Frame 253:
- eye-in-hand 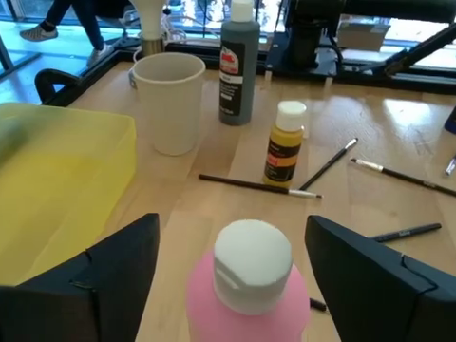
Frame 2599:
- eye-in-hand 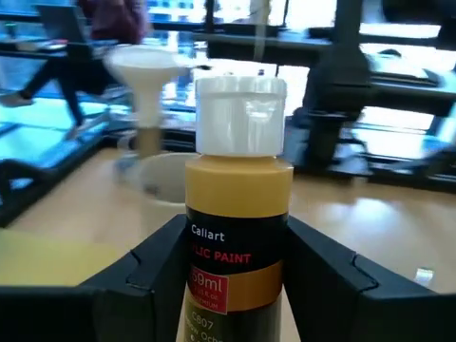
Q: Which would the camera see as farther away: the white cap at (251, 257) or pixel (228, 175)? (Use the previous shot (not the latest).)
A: My answer is pixel (228, 175).
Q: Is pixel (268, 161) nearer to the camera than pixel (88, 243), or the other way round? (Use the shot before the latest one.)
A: Pixel (88, 243) is in front.
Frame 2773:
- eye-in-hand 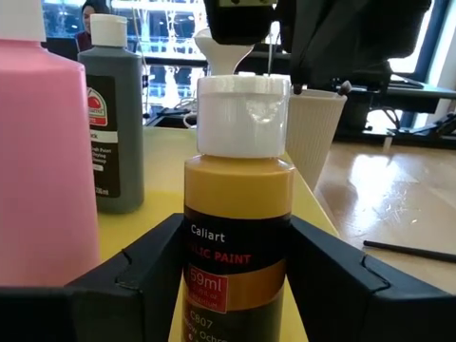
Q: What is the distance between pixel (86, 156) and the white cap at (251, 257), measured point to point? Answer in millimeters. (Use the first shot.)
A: It's about 341 mm.
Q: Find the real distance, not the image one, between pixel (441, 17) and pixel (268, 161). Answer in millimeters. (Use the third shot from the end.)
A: They're about 777 mm apart.
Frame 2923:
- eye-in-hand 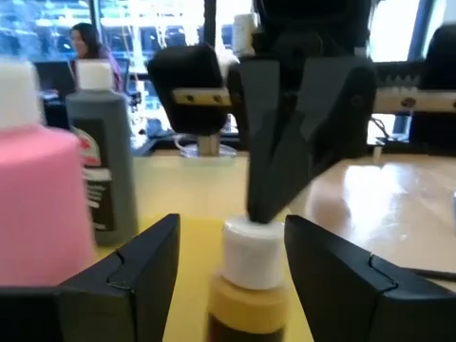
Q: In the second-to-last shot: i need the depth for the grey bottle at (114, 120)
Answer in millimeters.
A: It's roughly 235 mm from the lens.
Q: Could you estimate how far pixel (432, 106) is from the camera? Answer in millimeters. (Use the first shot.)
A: 524 mm or so.
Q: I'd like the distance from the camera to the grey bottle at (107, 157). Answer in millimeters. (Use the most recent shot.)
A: 253 mm from the camera.
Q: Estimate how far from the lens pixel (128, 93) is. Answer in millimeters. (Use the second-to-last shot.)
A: Somewhere near 235 mm.
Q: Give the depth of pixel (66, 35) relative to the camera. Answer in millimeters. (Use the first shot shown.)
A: 3120 mm, roughly.
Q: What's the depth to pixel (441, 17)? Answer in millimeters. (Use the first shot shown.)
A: About 820 mm from the camera.
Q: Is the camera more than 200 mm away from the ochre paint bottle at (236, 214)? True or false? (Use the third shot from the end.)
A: false
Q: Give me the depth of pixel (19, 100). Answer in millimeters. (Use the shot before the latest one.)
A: It's roughly 92 mm from the lens.
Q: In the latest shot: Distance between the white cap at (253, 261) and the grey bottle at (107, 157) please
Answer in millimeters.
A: I'd say 187 mm.
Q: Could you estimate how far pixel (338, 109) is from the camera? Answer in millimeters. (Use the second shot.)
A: Close to 440 mm.
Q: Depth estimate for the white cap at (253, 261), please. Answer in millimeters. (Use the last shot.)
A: The camera is 108 mm from the white cap at (253, 261).
